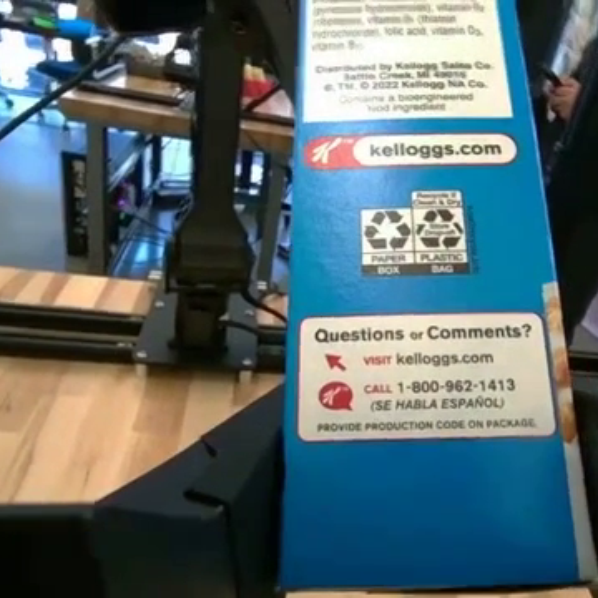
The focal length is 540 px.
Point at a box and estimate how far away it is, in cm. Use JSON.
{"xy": [436, 489], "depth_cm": 7.4}
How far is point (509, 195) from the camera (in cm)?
8.8
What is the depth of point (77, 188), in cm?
224.2
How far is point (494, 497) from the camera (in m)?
0.074
